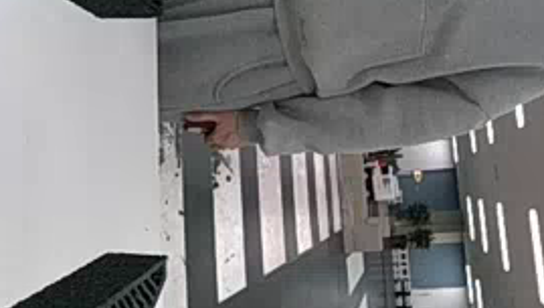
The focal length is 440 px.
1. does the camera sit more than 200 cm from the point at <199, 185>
Yes.
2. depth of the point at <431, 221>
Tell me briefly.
1067 cm from the camera.
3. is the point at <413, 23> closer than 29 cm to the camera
No.
